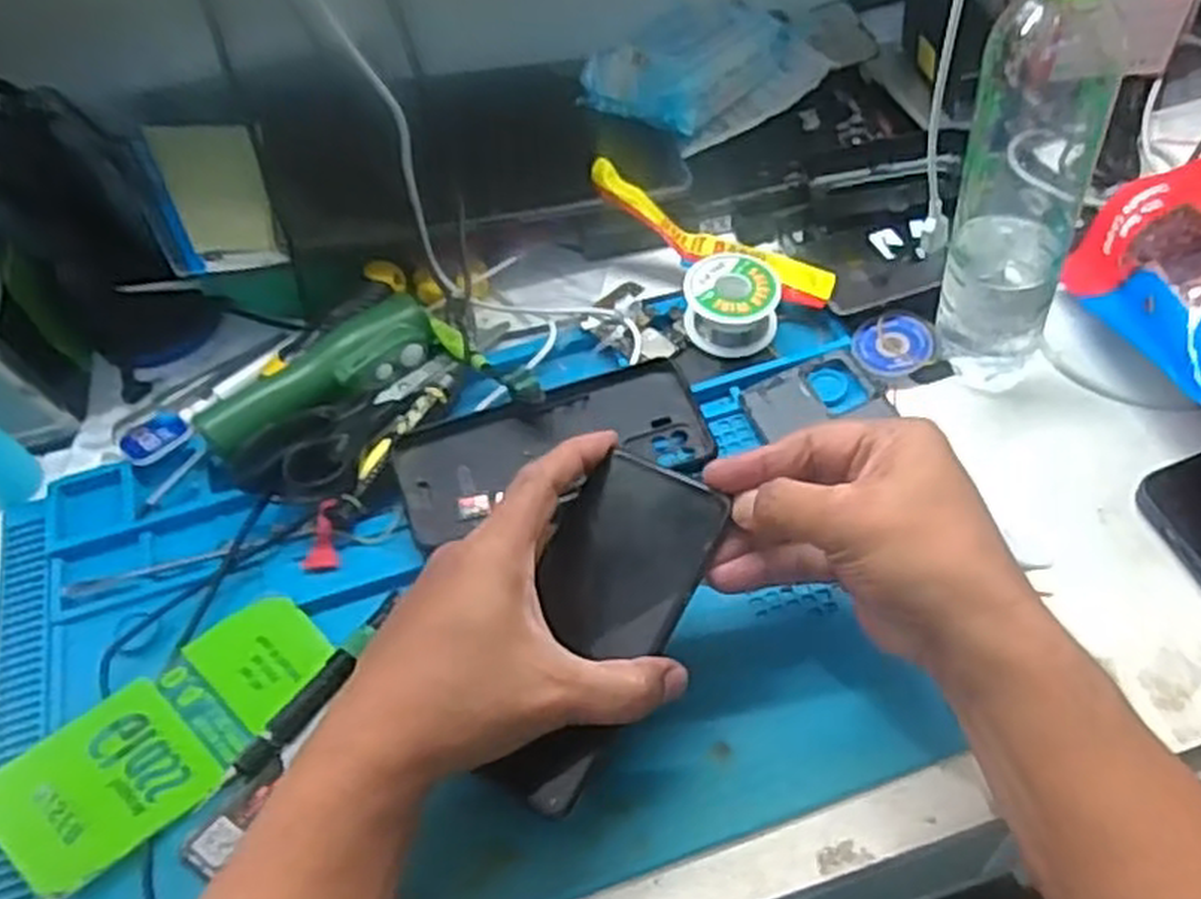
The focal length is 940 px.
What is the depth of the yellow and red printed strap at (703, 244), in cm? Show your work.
Opposite edges: (592, 183), (830, 303)
Physical span: about 15.9 cm
Apparent span = sqrt((830 - 592)^2 + (303 - 183)^2) = 267 px
Distance = focal length * physical span / apparent span = 940 * 15.9 / 267 = 56.0 cm
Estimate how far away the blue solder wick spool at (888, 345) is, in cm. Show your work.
Opposite edges: (851, 349), (935, 349)
Physical span: about 4.9 cm
Apparent span = 935 - 851 = 84 px
Distance = focal length * physical span / apparent span = 940 * 4.9 / 84 = 54.8 cm
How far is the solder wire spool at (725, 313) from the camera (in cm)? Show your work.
Opposite edges: (732, 252), (732, 360)
Physical span: about 6.3 cm
Apparent span = 360 - 252 = 108 px
Distance = focal length * physical span / apparent span = 940 * 6.3 / 108 = 54.8 cm
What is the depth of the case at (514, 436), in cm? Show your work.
Opposite edges: (400, 501), (699, 408)
Physical span: about 16.6 cm
Apparent span = sqrt((699 - 400)^2 + (501 - 408)^2) = 313 px
Distance = focal length * physical span / apparent span = 940 * 16.6 / 313 = 49.9 cm
